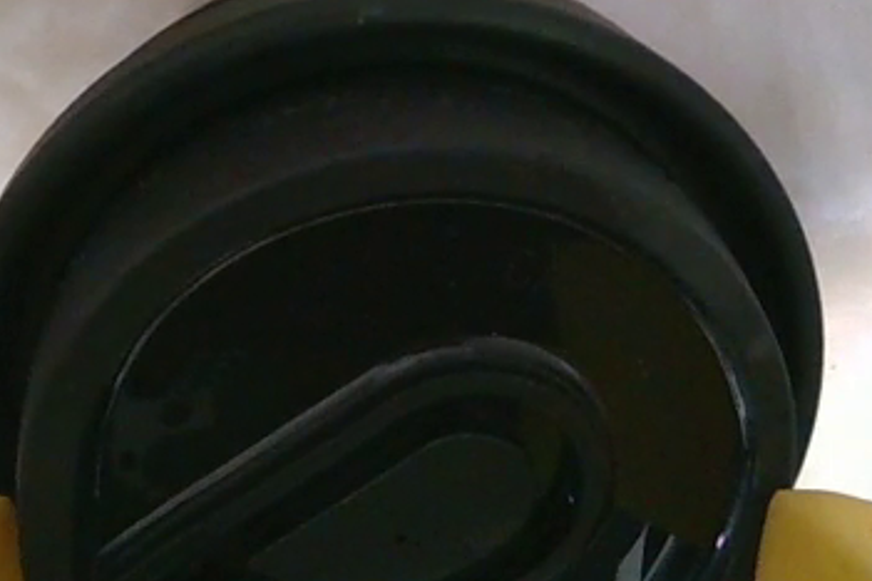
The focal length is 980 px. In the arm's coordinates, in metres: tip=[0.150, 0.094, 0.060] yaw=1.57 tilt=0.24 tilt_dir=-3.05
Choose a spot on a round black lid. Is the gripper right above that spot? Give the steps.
Round black lid: pixel (388, 311)
Where the gripper would land: (394, 540)
Error right in the picture ≈ -0.001 m
Error up in the picture ≈ 0.024 m
Picture right, in the arm's axes = (cos(yaw), sin(yaw)) = (cos(1.57), sin(1.57)) = (0.001, 1.000)
Picture up, in the arm's axes = (-sin(yaw), cos(yaw)) = (-1.000, 0.001)
Move = error right × picture right + error up × picture up = -0.001 × (0.001, 1.000) + 0.024 × (-1.000, 0.001) = (-0.024, -0.001) m
Goal = tip + move = (0.150, 0.094) + (-0.024, -0.001) = (0.126, 0.093) m
Length of the move = √((-0.024)² + (-0.001)²) = 0.024 m
Lined up (within 0.02 m)? 0.024 ≥ 0.02, so no
